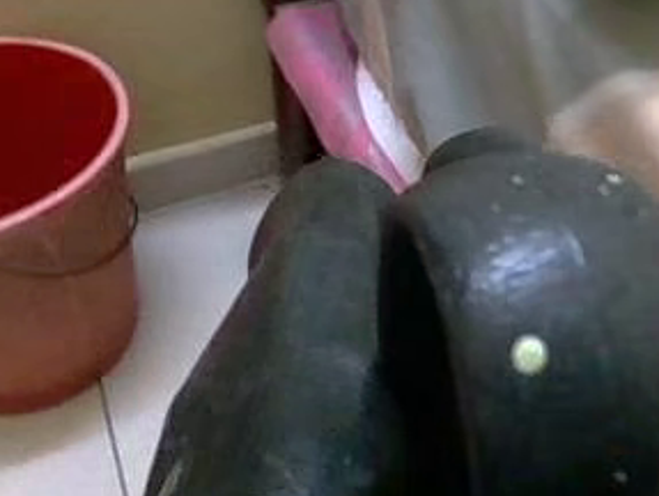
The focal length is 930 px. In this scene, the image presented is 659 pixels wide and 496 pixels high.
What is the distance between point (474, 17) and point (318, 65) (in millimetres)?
260

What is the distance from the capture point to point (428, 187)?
7.3cm

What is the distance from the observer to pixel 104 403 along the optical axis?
937 mm

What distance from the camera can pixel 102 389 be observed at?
94.6cm

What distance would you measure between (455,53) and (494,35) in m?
0.053

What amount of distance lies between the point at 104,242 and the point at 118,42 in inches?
8.55

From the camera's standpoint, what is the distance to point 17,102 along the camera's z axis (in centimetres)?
89.8

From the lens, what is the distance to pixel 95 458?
2.964 ft

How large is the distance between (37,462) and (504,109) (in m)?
0.606

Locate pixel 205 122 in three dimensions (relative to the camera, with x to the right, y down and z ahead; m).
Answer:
(-0.137, -0.141, 1.038)

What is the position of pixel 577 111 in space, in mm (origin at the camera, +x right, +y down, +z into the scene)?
(119, -66, 440)

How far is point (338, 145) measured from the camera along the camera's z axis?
2.364ft

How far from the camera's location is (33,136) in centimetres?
92.2

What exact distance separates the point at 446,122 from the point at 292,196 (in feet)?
1.584

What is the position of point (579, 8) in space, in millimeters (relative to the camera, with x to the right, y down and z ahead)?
(121, -115, 436)

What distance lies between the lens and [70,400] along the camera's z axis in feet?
3.085

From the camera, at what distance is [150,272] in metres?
1.038
